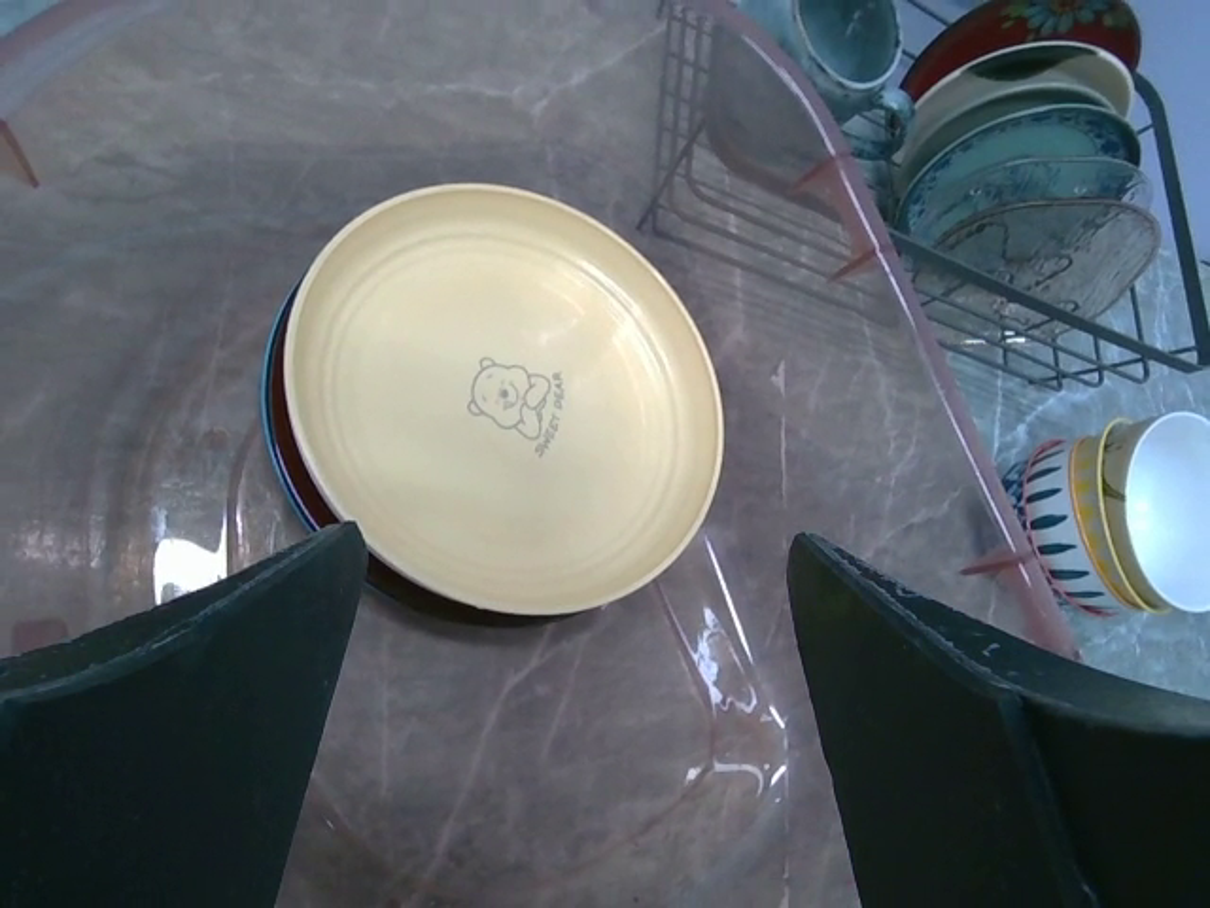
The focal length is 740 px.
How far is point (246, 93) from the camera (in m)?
0.365
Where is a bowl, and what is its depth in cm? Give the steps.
Location: (1158, 458)
Edge pixels: (1156, 419), (1156, 606)
Size in pixels = 606 - 419 = 187 px
Actual size ~ 10.7 cm
Distance from the camera = focal length * actual size / size in pixels = 740 * 10.7 / 187 = 42.3 cm
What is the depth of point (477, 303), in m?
0.346
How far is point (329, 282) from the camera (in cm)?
30.3
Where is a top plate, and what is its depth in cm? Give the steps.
Location: (501, 388)
Edge pixels: (337, 235), (666, 564)
Size in pixels = sqrt((666 - 337)**2 + (564 - 235)**2) = 465 px
Actual size ~ 19.6 cm
Distance from the camera = focal length * actual size / size in pixels = 740 * 19.6 / 465 = 31.2 cm
